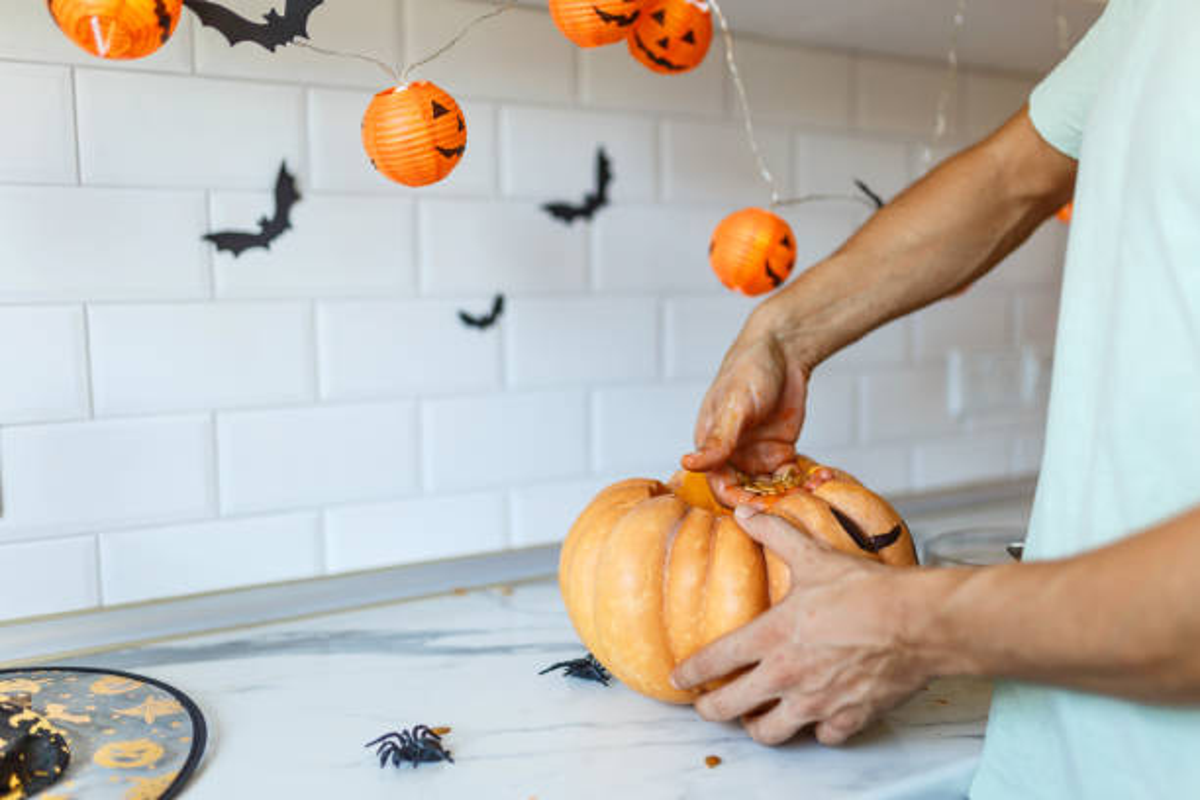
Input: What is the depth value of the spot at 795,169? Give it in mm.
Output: Around 1542 mm.
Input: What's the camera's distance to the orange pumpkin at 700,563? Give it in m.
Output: Around 0.968 m.
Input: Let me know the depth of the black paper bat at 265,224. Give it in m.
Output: Around 1.237 m.
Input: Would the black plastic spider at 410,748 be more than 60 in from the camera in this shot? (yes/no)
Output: No.
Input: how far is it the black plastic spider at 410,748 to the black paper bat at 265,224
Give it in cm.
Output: Around 50.6 cm.
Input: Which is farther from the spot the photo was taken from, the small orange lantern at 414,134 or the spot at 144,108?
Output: The spot at 144,108.
